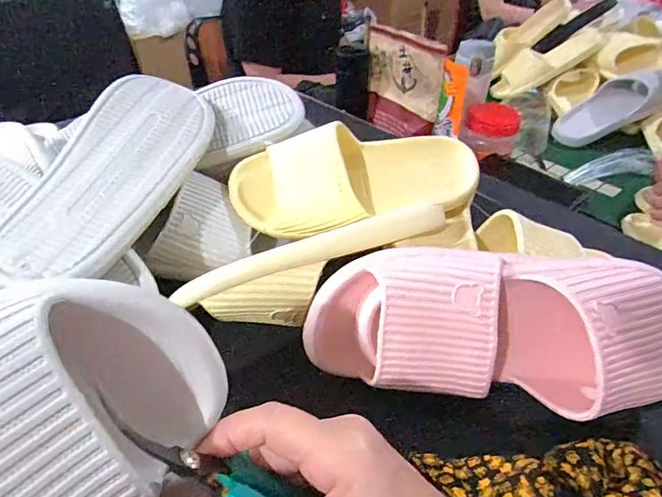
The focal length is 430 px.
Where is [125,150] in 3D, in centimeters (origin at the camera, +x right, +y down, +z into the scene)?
(-19.7, -9.3, 40.4)

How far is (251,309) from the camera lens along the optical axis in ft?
1.127

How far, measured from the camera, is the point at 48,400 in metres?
0.148

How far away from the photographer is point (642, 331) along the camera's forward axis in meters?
0.319

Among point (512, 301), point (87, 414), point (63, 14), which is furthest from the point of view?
point (63, 14)

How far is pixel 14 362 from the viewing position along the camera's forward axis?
145 millimetres

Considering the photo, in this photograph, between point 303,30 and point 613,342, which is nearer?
point 613,342

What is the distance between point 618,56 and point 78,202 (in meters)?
1.230

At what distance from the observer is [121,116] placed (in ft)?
1.398

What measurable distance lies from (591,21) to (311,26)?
0.776 m

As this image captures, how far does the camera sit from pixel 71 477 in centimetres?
14.9

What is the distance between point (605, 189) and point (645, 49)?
0.457 meters

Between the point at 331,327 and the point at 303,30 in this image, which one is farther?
the point at 303,30

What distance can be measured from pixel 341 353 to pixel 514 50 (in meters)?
1.173

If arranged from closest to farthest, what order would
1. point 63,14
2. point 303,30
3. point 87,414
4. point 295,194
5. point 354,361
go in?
point 87,414, point 354,361, point 295,194, point 63,14, point 303,30

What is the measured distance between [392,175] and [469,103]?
15.07 inches

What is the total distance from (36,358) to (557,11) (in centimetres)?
138.0

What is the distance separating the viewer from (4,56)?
961mm

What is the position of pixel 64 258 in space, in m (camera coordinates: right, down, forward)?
(-0.201, 0.007, 0.317)

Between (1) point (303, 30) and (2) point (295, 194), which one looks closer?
(2) point (295, 194)

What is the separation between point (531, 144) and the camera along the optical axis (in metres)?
0.996

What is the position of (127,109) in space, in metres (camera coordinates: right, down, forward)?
(-0.209, -0.141, 0.432)

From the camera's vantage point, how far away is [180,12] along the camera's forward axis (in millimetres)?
2360
